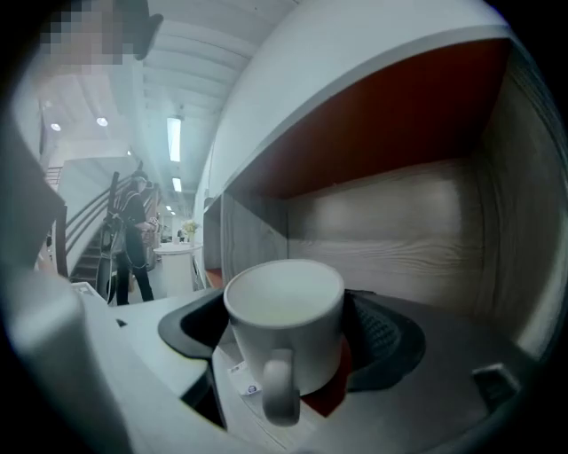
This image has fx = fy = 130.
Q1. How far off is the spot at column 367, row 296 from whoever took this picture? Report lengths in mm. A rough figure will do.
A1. approximately 75 millimeters

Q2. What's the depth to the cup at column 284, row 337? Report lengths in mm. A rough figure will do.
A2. approximately 66 millimeters

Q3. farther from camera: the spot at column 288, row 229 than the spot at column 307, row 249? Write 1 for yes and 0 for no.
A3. 1

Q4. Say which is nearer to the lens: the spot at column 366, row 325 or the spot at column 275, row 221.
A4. the spot at column 366, row 325

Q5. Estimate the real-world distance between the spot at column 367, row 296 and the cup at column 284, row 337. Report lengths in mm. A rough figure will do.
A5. approximately 60 millimeters

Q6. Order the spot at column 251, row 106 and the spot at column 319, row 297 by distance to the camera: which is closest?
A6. the spot at column 319, row 297

